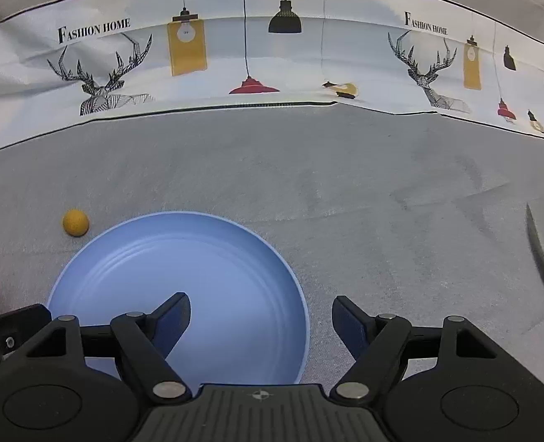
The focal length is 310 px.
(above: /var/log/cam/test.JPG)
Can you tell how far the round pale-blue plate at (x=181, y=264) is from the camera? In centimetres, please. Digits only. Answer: 24.9
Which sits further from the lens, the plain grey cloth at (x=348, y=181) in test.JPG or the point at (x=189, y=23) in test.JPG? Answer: point at (x=189, y=23) in test.JPG
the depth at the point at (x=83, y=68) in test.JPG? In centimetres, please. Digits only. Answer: 41.3
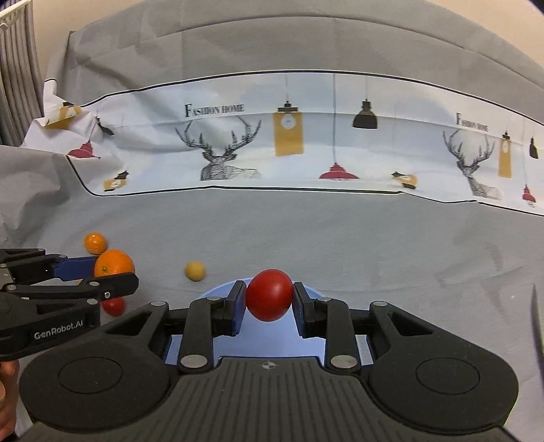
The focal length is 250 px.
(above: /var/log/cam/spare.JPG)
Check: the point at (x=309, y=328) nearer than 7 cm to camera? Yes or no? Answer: no
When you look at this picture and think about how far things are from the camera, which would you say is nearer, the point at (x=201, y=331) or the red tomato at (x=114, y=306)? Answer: point at (x=201, y=331)
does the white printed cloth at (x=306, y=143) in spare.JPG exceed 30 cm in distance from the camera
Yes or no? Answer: yes
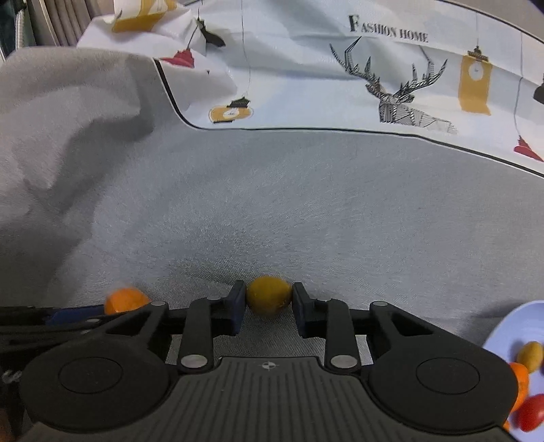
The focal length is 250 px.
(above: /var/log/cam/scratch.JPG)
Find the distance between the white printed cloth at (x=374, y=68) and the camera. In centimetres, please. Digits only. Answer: 31.0
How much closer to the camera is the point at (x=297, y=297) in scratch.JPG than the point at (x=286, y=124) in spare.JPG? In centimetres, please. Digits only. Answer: 39.6
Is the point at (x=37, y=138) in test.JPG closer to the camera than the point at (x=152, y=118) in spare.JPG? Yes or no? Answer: yes
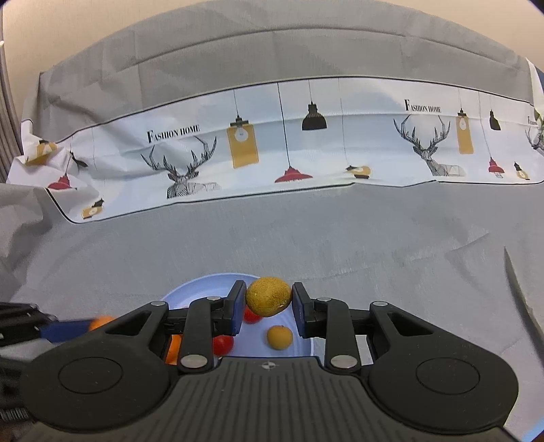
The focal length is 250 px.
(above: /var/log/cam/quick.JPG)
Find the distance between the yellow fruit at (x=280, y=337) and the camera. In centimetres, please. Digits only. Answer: 24.9
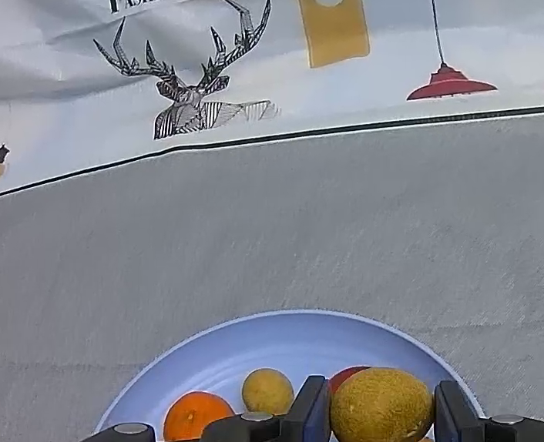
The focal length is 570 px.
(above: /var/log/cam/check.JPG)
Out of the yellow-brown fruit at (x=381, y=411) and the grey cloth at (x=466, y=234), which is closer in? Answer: yellow-brown fruit
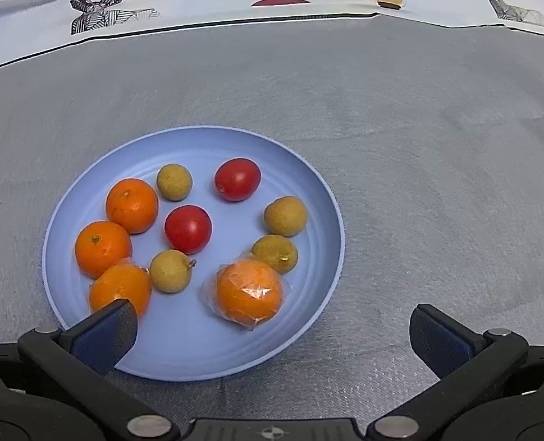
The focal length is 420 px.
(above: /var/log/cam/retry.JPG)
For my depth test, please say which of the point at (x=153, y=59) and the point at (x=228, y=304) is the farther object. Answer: point at (x=153, y=59)
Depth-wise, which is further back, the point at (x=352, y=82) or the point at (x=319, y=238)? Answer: point at (x=352, y=82)
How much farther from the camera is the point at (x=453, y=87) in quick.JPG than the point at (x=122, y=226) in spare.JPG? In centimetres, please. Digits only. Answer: 8.9
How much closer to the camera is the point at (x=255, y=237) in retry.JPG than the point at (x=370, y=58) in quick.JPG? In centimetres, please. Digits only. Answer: 17.8
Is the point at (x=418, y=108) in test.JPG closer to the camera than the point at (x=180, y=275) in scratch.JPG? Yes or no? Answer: no
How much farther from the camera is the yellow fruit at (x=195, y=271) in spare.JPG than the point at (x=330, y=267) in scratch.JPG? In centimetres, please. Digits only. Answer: 13.1
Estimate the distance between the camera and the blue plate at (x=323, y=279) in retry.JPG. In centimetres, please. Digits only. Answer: 25.4
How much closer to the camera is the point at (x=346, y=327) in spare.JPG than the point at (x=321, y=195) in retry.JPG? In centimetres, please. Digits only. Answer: 21.0
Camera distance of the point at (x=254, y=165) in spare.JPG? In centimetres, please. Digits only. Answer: 51.9
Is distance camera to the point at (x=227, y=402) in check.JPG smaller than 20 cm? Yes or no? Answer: no
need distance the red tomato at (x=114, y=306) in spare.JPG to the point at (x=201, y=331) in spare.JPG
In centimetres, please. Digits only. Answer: 27.6
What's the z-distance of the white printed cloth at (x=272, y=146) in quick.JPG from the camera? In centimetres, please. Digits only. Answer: 57.0
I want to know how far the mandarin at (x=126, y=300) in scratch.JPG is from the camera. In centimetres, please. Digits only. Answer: 15.3
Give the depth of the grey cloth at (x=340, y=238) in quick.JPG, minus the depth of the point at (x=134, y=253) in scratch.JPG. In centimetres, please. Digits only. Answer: 17.0
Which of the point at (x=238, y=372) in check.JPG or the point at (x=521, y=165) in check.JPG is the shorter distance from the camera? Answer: point at (x=238, y=372) in check.JPG
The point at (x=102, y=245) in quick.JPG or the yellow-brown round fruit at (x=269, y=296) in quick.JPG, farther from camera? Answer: point at (x=102, y=245) in quick.JPG
